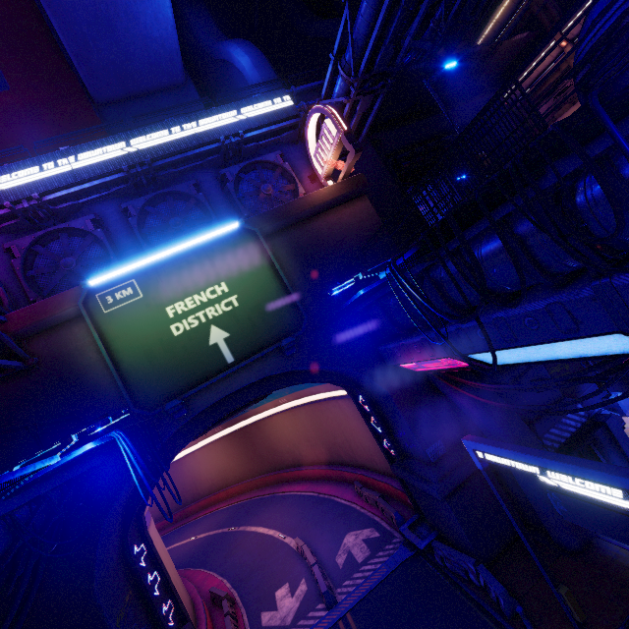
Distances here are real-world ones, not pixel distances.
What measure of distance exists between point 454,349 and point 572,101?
93.3 feet

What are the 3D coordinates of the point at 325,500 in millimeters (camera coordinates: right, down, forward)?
(983, 16202, 27359)

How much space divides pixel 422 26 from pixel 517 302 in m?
56.8

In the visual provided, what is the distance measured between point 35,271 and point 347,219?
1520 cm

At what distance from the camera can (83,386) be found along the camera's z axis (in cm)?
1215

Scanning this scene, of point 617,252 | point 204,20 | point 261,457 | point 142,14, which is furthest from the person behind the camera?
point 261,457

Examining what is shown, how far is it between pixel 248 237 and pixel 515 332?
1103cm

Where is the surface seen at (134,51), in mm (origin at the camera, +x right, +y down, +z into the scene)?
(-13019, -18978, 22703)

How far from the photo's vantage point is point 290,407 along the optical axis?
32.8 metres

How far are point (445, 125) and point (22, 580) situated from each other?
1351 inches

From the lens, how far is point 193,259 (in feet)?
44.3

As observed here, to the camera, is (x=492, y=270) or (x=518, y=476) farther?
(x=518, y=476)

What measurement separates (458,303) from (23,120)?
31.7 m

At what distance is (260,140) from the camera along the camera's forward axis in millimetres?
18922

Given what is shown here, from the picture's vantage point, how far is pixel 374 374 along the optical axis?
1484cm

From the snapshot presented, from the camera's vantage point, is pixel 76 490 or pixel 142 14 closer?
pixel 76 490

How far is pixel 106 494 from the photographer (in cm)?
1156

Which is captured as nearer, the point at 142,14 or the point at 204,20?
the point at 142,14

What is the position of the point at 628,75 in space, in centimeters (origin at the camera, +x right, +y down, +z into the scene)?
(262, -200, 263)

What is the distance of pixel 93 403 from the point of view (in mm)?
12109

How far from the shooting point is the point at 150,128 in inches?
623

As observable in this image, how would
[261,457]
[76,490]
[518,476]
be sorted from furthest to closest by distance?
[261,457]
[518,476]
[76,490]

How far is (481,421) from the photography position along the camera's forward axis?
43.5 ft
